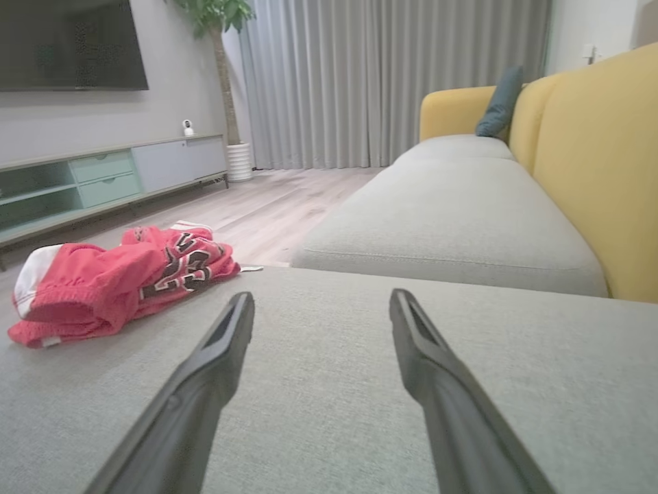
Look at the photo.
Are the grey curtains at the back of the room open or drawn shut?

The grey curtains are drawn shut.

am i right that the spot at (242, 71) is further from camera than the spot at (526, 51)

yes

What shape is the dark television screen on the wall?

The television screen is a flat rectangle.

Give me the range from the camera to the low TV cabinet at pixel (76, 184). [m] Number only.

2.01

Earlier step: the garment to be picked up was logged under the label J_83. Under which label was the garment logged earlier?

The garment was logged under the label J_83.

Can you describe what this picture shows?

A two-fingered gripper reaches over a grey sofa seat with a crumpled red garment on it, in a living room with a yellow sofa back, a low TV cabinet, a potted plant and grey curtains.

